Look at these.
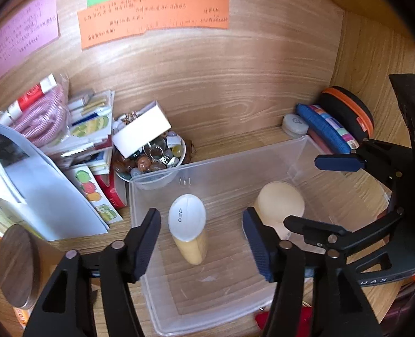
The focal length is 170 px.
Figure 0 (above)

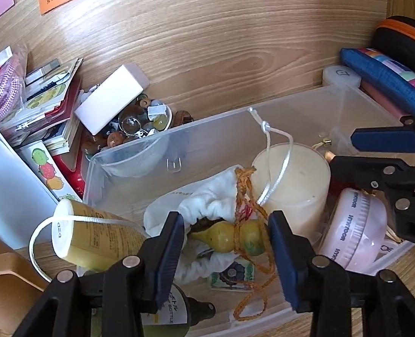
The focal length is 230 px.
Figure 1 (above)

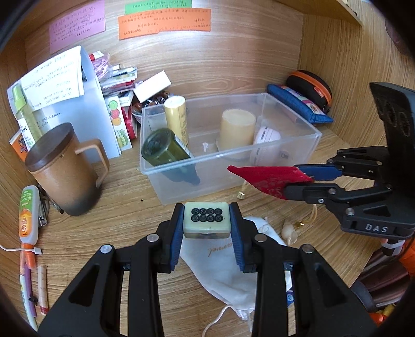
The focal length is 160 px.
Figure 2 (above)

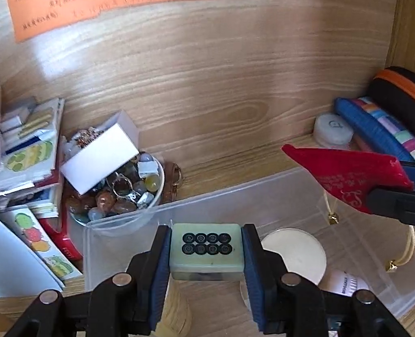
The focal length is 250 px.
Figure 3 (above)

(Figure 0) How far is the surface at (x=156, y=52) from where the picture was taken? 18.7 centimetres
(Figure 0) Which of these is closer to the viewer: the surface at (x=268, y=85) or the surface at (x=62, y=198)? The surface at (x=62, y=198)
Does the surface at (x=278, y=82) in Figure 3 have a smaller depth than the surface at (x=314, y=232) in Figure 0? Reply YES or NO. NO
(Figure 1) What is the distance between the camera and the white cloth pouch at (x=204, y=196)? 13.3 centimetres
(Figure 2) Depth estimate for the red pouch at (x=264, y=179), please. 14.6 centimetres
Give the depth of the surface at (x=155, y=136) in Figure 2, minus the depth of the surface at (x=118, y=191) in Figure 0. -3.9 centimetres
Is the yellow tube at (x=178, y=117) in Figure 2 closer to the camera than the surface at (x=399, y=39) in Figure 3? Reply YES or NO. YES
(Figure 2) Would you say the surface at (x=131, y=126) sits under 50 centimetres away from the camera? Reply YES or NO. YES
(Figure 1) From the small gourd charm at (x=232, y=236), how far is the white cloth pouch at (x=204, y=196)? 2.8 centimetres
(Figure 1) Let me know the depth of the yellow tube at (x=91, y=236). 10.7 centimetres
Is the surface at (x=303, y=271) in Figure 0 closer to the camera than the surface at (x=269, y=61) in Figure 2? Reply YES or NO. YES
